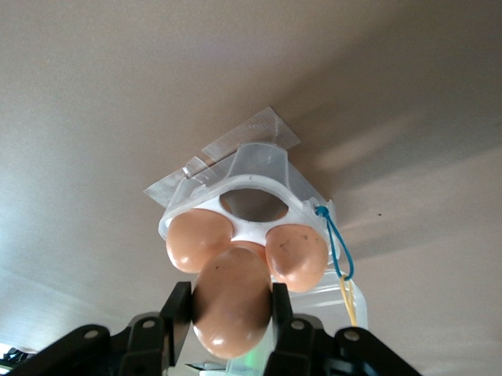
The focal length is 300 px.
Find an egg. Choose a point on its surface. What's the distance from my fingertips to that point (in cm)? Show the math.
Where the fingertips would meet: at (232, 299), depth ≈ 16.4 cm
Egg: at (232, 293), depth ≈ 13.7 cm
Forward = object depth − fingertip depth = 13.7 − 16.4 = -2.7 cm
Right of the fingertips ≈ 0.2 cm
Down from the fingertips ≈ -1.3 cm
Straight-line distance = √(forward² + right² + down²) = √((-2.7)² + 0.2² + (-1.3)²) = 3.0 cm
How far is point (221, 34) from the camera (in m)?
0.14
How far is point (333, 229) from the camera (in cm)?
18.4
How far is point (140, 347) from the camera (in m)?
0.10
